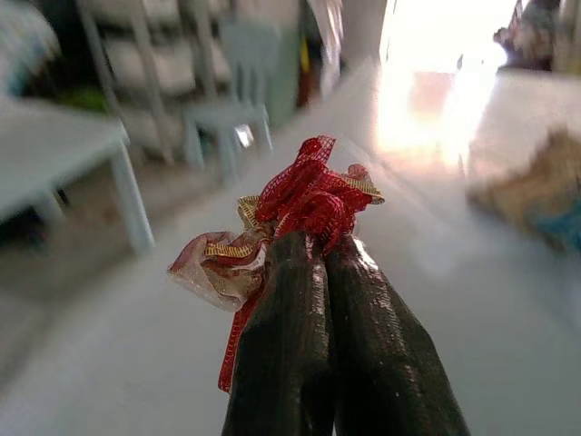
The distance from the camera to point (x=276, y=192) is 0.117 metres.
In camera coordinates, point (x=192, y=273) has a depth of 0.118 metres.
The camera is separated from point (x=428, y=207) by 0.266 metres.
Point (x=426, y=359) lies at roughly 0.061 metres from the camera.
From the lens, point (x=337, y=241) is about 0.088 metres away.
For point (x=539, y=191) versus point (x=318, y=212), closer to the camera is point (x=318, y=212).
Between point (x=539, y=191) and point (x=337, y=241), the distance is 0.214 metres.
